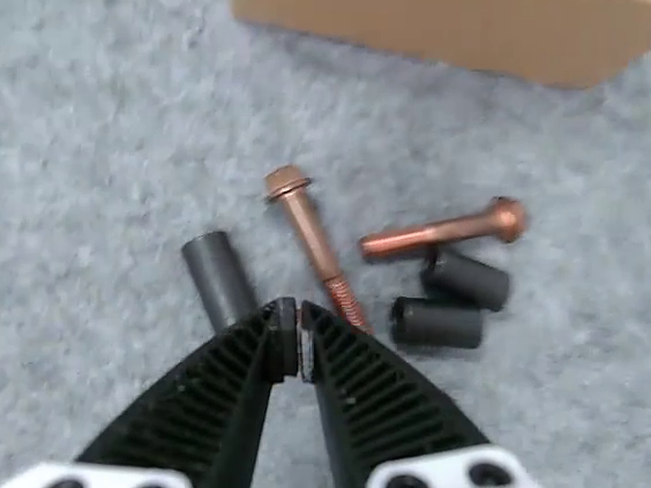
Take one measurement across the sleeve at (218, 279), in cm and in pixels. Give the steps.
Real size ~ 1.7 cm
Opposite edges: (197, 289), (244, 269)
Apparent size = sqrt((244 - 197)**2 + (289 - 269)**2) = 51 px
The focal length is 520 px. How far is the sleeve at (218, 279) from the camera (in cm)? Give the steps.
Depth = focal length * real size / apparent size = 520 * 1.7 / 51 = 17.3 cm
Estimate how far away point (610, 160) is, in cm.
23.5
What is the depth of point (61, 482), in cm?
7.3
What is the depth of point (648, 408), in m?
0.21
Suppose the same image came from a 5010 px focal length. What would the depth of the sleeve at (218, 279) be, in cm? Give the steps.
Depth = focal length * real size / apparent size = 5010 * 1.7 / 51 = 167.0 cm
